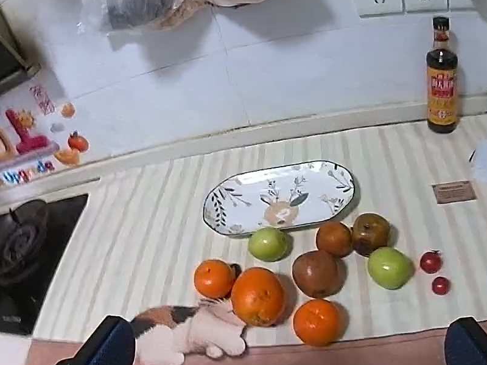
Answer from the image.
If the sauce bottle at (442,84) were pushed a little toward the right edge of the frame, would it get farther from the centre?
yes

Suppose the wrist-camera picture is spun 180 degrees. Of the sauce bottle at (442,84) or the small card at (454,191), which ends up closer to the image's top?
the small card

